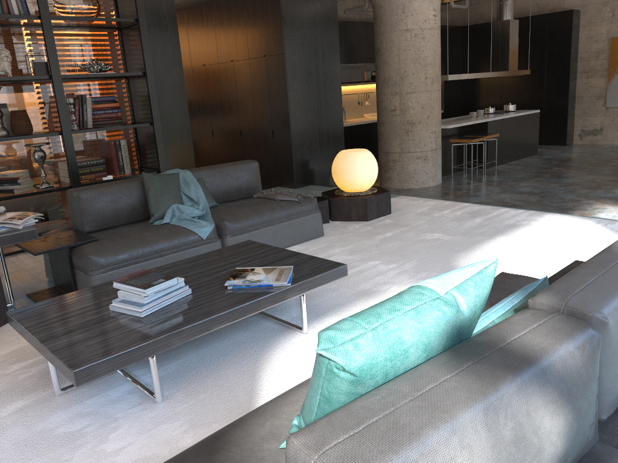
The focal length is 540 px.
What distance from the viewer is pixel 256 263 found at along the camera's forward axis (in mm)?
3082

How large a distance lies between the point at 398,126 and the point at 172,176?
5.38m

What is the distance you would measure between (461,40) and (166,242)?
1241cm

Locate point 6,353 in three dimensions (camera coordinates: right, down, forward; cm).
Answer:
(-163, 66, 289)

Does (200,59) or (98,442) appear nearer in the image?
(98,442)

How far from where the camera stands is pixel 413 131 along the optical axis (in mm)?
8710

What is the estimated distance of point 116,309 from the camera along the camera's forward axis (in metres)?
2.52

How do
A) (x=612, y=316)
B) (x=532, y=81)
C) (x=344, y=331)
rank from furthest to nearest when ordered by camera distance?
(x=532, y=81)
(x=612, y=316)
(x=344, y=331)

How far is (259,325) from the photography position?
9.77ft

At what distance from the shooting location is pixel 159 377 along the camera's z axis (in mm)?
2507

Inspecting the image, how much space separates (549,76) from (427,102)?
5634 millimetres

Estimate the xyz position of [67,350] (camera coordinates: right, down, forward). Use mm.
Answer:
(-975, 481, 2158)

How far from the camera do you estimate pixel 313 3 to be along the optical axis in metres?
6.90

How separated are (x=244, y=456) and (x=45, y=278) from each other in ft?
11.0

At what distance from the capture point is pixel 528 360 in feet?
3.72

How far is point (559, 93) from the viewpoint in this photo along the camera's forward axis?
12.5 metres

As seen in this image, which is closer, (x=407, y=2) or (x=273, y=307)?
(x=273, y=307)

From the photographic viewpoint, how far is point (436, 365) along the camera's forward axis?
3.73 ft

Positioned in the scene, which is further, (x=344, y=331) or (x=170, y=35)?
(x=170, y=35)

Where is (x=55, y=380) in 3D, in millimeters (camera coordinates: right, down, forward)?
(-1130, 665, 2382)

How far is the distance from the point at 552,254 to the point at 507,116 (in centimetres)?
744

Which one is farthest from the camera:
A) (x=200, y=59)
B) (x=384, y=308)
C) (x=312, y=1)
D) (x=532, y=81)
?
(x=532, y=81)

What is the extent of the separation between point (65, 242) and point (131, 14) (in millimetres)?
3077
